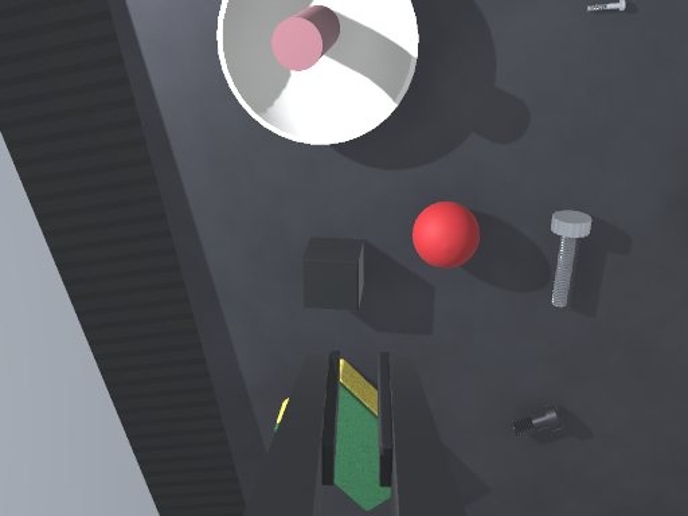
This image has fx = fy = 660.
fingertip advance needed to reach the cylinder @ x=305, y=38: 9.0 inches
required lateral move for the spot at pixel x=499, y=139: Right
